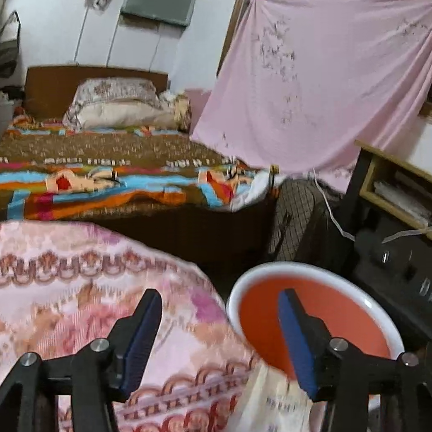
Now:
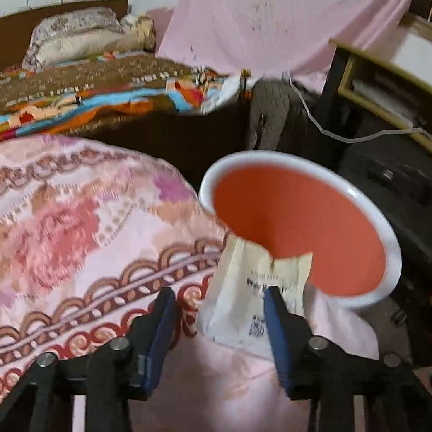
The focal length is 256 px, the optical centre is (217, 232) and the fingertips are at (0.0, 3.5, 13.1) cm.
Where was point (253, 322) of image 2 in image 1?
[268, 430]
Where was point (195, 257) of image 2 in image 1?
[226, 377]
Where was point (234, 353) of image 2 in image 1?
out of view
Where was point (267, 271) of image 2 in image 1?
[284, 392]
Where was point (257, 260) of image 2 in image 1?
[276, 383]
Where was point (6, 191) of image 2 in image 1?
[53, 279]
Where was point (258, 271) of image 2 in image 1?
[276, 392]
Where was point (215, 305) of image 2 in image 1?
[240, 418]
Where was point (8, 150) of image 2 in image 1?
[53, 232]
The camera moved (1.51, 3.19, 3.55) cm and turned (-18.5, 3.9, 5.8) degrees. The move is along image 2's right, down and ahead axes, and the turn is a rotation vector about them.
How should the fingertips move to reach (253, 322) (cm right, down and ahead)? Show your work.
In image 1: (268, 430)
Lens distortion: too large to triangulate
Depth by eye ≈ 13.0 cm
Right of the camera ≈ 1.9 cm
Down from the camera ≈ 4.8 cm
Offset = (right, down, depth) - fingertips = (1.9, 4.8, 13.0) - (0.0, 3.5, 13.1) = (1.9, 1.3, -0.1) cm
Between the fingers? maybe
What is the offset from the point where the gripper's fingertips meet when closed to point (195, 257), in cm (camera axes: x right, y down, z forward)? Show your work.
In image 1: (226, 377)
Lens distortion: too large to triangulate
Depth by eye ≈ 14.8 cm
Right of the camera = (x - centre x) · depth / focal length = (195 - 217) · 14.8 / 256 = -1.3 cm
Down from the camera = (y - centre y) · depth / focal length = (257 - 232) · 14.8 / 256 = 1.4 cm
Offset = (right, down, depth) - fingertips = (-1.3, 1.4, 14.8) - (0.0, 3.5, 13.1) = (-1.3, -2.1, 1.7) cm
Between the fingers? no
